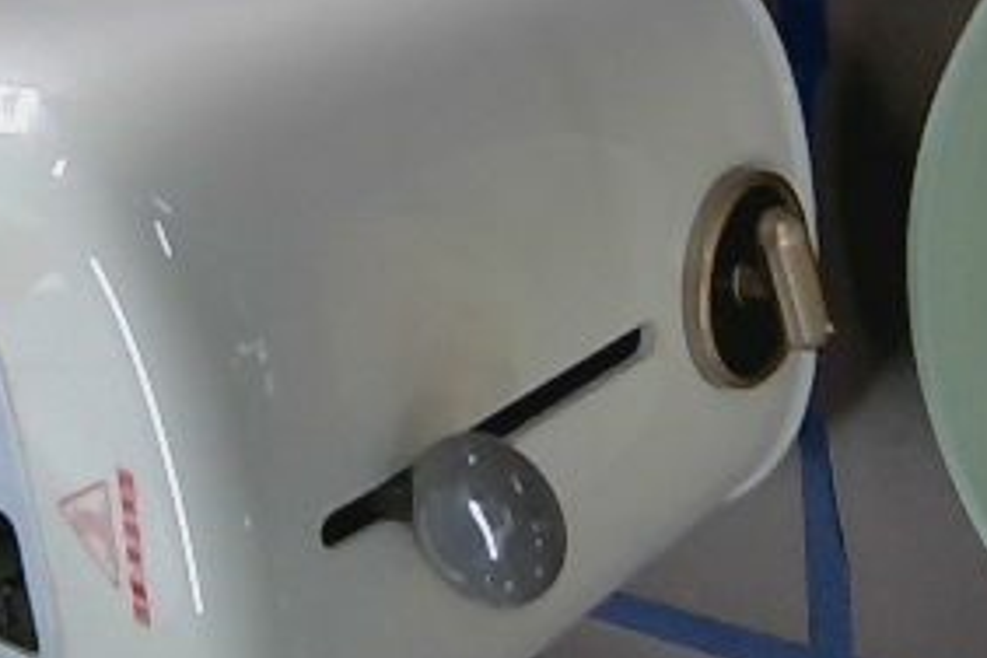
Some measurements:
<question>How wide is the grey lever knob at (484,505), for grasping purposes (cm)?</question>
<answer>Roughly 2.3 centimeters</answer>
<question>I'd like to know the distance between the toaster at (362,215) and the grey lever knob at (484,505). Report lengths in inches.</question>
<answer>Roughly 1.9 inches</answer>
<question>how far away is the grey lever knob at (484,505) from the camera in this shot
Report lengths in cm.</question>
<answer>Roughly 24.7 centimeters</answer>
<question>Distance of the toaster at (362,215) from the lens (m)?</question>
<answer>Roughly 0.257 meters</answer>
